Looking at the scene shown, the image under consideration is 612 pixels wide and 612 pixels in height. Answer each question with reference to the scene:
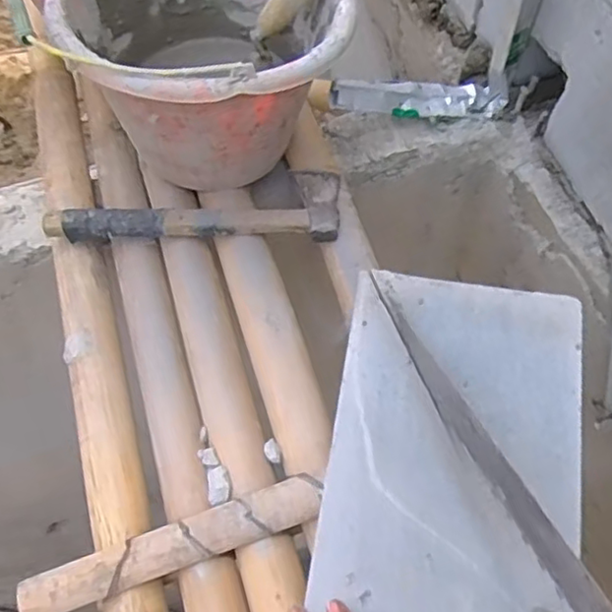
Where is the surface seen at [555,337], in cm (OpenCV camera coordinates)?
(21.8, 2.8, 56.1)

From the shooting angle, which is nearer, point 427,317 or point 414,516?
point 414,516

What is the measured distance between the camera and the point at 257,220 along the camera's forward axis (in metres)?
0.724

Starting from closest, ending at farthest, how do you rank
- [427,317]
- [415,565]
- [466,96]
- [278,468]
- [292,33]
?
[415,565]
[427,317]
[278,468]
[292,33]
[466,96]

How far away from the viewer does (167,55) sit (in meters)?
0.773

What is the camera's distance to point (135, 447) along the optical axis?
0.644 meters

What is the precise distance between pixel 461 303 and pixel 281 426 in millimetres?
214

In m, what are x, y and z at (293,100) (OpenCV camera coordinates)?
(-0.013, -0.216, 0.675)

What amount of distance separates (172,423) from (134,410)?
0.198ft

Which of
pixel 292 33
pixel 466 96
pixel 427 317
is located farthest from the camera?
pixel 466 96

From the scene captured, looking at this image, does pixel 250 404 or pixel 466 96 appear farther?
pixel 466 96

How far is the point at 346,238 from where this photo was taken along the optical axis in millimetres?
715

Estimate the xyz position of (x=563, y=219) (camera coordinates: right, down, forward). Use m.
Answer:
(0.314, -0.105, 0.783)

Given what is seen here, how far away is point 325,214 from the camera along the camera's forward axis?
0.722m

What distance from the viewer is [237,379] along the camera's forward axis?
664mm

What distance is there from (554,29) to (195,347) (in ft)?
1.792

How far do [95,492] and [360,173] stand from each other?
0.496m

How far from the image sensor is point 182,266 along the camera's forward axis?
0.713 metres

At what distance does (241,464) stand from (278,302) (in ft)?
0.585

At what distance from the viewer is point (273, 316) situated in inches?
26.77

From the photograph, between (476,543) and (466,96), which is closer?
(476,543)

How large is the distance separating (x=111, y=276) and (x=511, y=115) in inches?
21.94

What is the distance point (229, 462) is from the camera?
0.616 metres
